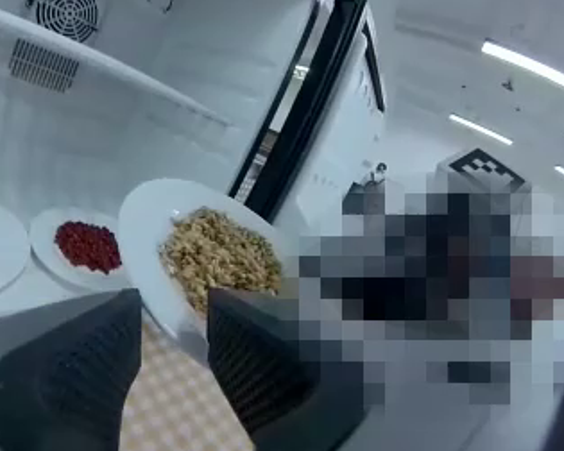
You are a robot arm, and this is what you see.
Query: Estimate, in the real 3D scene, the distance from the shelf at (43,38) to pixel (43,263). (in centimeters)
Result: The shelf at (43,38) and pixel (43,263) are 20.7 centimetres apart.
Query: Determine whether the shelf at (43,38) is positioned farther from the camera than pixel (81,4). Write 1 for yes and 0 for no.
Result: 0
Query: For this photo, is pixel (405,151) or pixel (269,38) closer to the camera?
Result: Weighing pixel (405,151) against pixel (269,38) for camera distance, the nearer is pixel (269,38).
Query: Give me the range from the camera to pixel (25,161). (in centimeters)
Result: Pixel (25,161) sits 24.2 centimetres from the camera.
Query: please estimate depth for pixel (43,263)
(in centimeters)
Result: From the viewpoint of this photo, pixel (43,263) is 19.4 centimetres away.
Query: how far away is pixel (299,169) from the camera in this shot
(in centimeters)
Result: In camera coordinates, pixel (299,169) has a depth of 34.0 centimetres.
